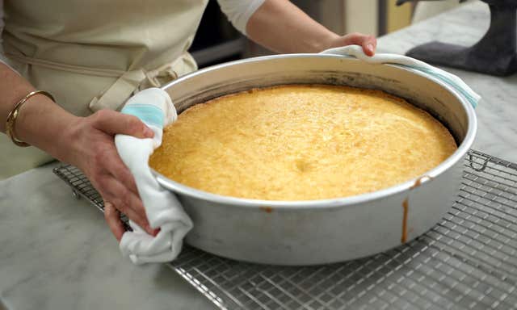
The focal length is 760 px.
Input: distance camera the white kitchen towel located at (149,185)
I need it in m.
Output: 0.738 m.
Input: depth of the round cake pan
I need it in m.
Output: 0.697 m.
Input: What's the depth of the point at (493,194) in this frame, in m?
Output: 0.863 m.
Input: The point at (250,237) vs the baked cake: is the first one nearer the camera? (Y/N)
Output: Y.
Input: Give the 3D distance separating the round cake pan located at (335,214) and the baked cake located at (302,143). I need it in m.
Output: 0.209 m.
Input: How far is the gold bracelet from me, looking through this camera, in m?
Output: 0.890 m.
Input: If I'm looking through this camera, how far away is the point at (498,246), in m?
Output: 0.781 m.
